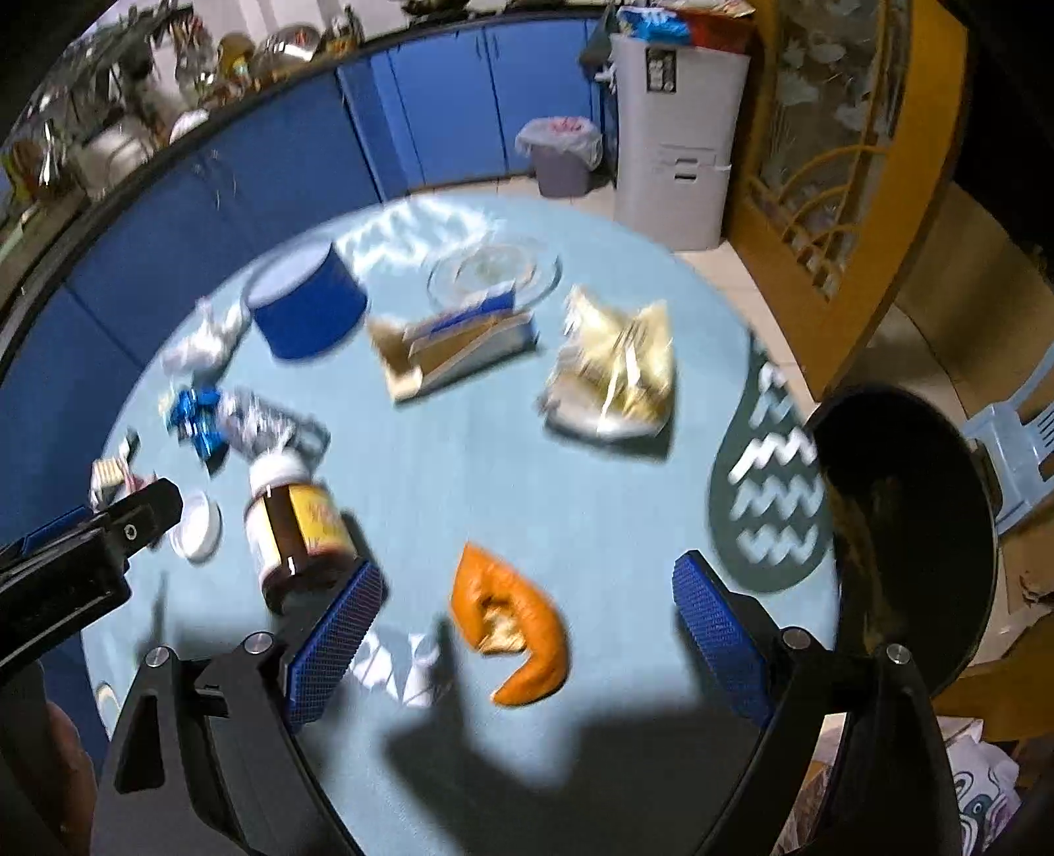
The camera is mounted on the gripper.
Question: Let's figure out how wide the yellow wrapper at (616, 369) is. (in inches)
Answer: 2.0 inches

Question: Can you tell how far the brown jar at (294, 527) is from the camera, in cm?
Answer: 12.8 centimeters

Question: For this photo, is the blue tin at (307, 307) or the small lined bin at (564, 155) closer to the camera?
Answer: the blue tin

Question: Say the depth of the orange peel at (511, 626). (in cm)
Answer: 13.6 centimeters

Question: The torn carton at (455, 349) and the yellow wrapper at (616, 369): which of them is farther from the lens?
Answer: the torn carton

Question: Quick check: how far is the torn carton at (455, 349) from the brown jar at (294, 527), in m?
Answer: 0.110 meters

